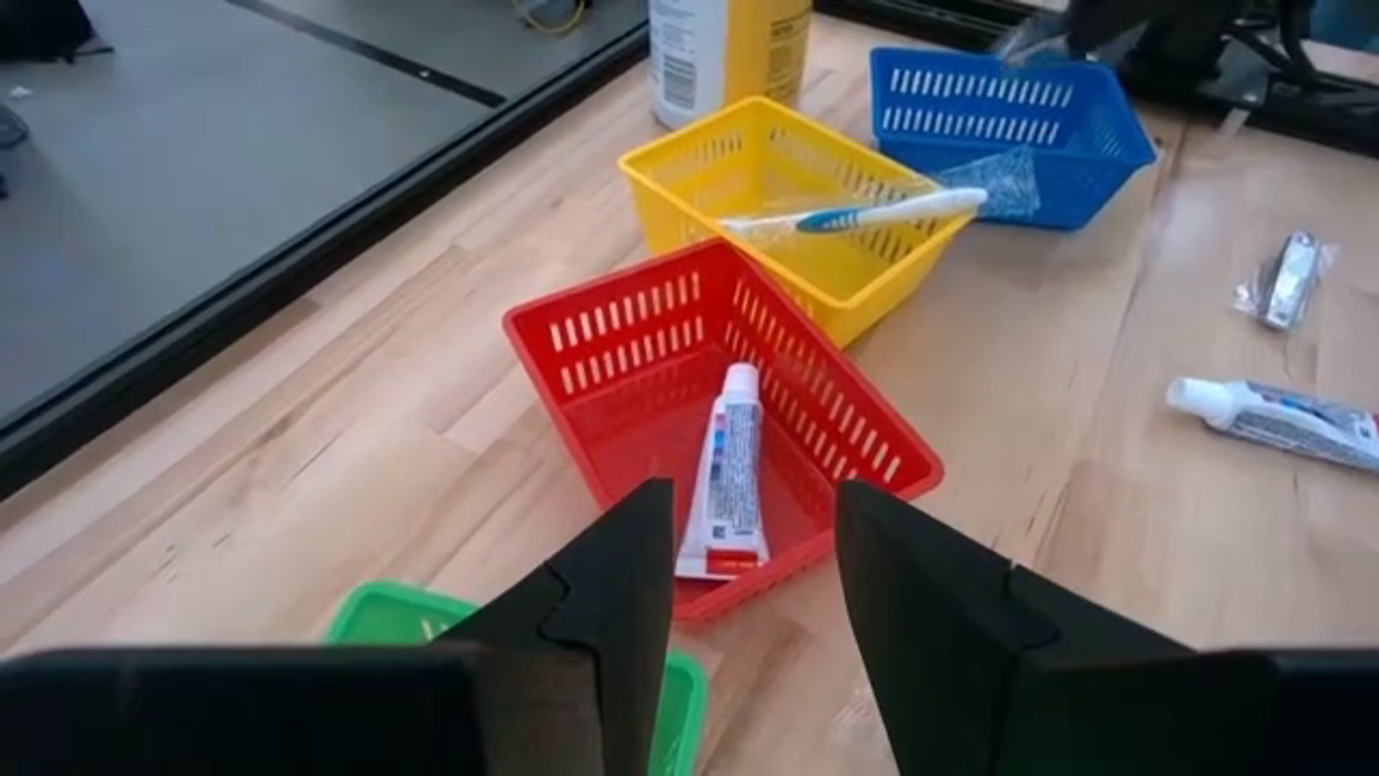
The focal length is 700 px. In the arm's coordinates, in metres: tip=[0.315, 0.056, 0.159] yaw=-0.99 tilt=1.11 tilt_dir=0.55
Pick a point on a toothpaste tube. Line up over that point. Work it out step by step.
Toothpaste tube: pixel (727, 462)
Spot straight below the gripper: below the picture
Gap right in the picture ≈ 0.009 m
Gap up in the picture ≈ 0.116 m
Picture right, in the arm's axes = (cos(yaw), sin(yaw)) = (cos(-0.99), sin(-0.99)) = (0.549, -0.836)
Picture up, in the arm's axes = (-sin(yaw), cos(yaw)) = (0.836, 0.549)
Move = gap right × picture right + gap up × picture up = 0.009 × (0.549, -0.836) + 0.116 × (0.836, 0.549) = (0.102, 0.056) m
Target = tip + move = (0.315, 0.056) + (0.102, 0.056) = (0.417, 0.112) m
Length of the move = √(0.102² + 0.056²) = 0.116 m
Lined up before moving (within 0.02 m)? 0.116 ≥ 0.02, so no
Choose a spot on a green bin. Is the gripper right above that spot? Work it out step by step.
Green bin: pixel (391, 628)
Spot straight below the gripper: below the picture
Gap right in the picture ≈ -0.097 m
Gap up in the picture ≈ 0.033 m
Picture right, in the arm's axes = (cos(yaw), sin(yaw)) = (cos(-0.99), sin(-0.99)) = (0.549, -0.836)
Picture up, in the arm's axes = (-sin(yaw), cos(yaw)) = (0.836, 0.549)
Move = gap right × picture right + gap up × picture up = -0.097 × (0.549, -0.836) + 0.033 × (0.836, 0.549) = (-0.026, 0.099) m
Target = tip + move = (0.315, 0.056) + (-0.026, 0.099) = (0.289, 0.155) m
Length of the move = √((-0.026)² + 0.099²) = 0.102 m
Lined up (within 0.02 m)? 0.102 ≥ 0.02, so no
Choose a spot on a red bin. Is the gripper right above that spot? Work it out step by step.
Red bin: pixel (628, 356)
Spot straight below the gripper: below the picture
Gap right in the picture ≈ -0.036 m
Gap up in the picture ≈ 0.179 m
Picture right, in the arm's axes = (cos(yaw), sin(yaw)) = (cos(-0.99), sin(-0.99)) = (0.549, -0.836)
Picture up, in the arm's axes = (-sin(yaw), cos(yaw)) = (0.836, 0.549)
Move = gap right × picture right + gap up × picture up = -0.036 × (0.549, -0.836) + 0.179 × (0.836, 0.549) = (0.130, 0.128) m
Target = tip + move = (0.315, 0.056) + (0.130, 0.128) = (0.445, 0.184) m
Length of the move = √(0.130² + 0.128²) = 0.182 m
Lined up (within 0.02 m)? 0.182 ≥ 0.02, so no
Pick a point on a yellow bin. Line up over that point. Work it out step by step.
Yellow bin: pixel (733, 160)
Spot straight below the gripper: below the picture
Gap right in the picture ≈ 0.018 m
Gap up in the picture ≈ 0.324 m
Picture right, in the arm's axes = (cos(yaw), sin(yaw)) = (cos(-0.99), sin(-0.99)) = (0.549, -0.836)
Picture up, in the arm's axes = (-sin(yaw), cos(yaw)) = (0.836, 0.549)
Move = gap right × picture right + gap up × picture up = 0.018 × (0.549, -0.836) + 0.324 × (0.836, 0.549) = (0.281, 0.163) m
Target = tip + move = (0.315, 0.056) + (0.281, 0.163) = (0.596, 0.219) m
Length of the move = √(0.281² + 0.163²) = 0.325 m
Lined up before moving (within 0.02 m)? 0.325 ≥ 0.02, so no
